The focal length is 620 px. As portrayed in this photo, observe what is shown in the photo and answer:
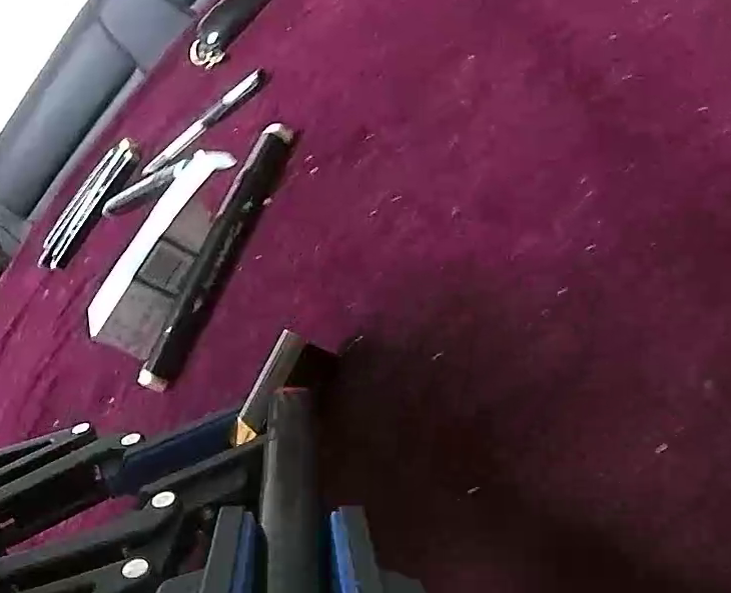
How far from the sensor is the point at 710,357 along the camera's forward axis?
0.12 metres

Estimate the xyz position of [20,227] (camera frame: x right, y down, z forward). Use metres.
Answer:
(-1.019, -0.233, 1.640)

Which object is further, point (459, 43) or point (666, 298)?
point (459, 43)

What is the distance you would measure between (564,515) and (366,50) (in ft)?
0.80

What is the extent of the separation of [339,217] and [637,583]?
175 millimetres

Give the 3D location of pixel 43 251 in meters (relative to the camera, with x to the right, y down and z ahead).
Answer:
(-0.372, -0.061, 0.652)

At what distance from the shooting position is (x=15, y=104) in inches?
63.70

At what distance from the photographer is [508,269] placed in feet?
0.56

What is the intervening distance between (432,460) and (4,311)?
711mm

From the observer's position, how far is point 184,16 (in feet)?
4.35

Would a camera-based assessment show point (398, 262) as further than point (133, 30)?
No

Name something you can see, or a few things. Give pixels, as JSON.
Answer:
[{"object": "lipstick", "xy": [273, 381]}]

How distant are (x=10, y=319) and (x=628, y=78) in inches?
26.80

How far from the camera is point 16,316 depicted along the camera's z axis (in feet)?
2.02

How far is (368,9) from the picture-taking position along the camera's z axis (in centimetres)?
31.7

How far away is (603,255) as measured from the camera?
14.8 cm

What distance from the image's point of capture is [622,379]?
0.13 m

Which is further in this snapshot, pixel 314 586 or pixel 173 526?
pixel 173 526
